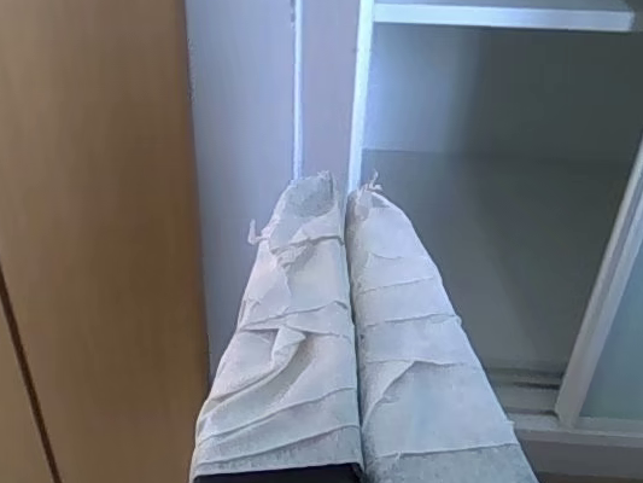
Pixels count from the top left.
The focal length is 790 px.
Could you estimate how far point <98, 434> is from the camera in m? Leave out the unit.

0.753

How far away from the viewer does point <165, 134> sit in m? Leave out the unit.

0.546

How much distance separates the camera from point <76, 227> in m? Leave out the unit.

0.596

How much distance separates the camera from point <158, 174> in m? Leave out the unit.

0.566

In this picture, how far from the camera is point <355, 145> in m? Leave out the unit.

0.709

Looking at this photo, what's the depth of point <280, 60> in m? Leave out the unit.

0.655

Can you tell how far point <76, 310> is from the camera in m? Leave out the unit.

0.651

